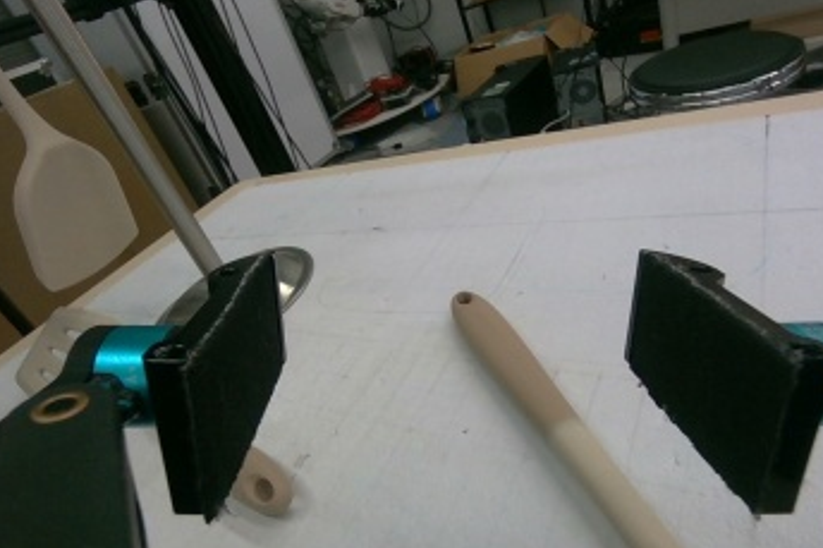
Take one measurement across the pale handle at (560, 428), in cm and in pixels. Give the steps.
Real span: about 1.5 cm
Endpoints: (547, 439), (577, 415)
Span in pixels = sqrt((577 - 547)^2 + (439 - 415)^2) = 38 px
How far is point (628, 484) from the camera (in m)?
0.173
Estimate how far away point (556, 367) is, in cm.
24.6
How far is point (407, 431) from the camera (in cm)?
24.5
